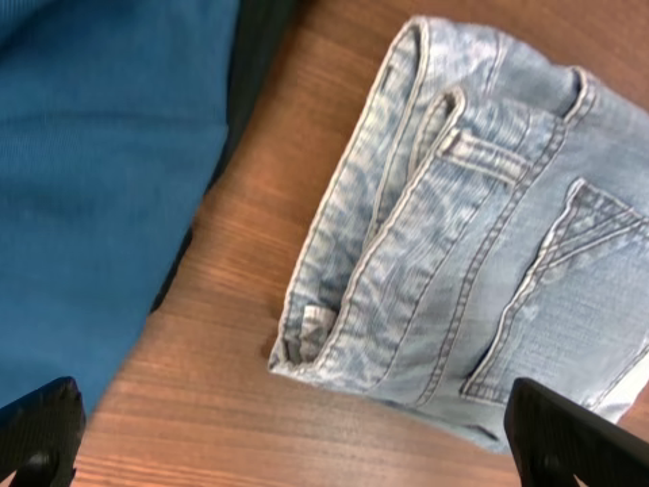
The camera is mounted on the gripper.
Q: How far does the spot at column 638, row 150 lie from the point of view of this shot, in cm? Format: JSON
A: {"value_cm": 23}
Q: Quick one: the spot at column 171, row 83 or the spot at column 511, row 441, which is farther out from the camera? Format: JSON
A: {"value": "spot at column 171, row 83"}
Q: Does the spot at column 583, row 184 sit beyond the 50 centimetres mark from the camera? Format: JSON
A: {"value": false}
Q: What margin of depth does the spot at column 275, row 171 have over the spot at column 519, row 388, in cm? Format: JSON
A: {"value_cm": 13}
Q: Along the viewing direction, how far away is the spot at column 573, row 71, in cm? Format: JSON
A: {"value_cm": 21}
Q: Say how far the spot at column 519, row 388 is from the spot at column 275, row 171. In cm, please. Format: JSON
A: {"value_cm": 16}
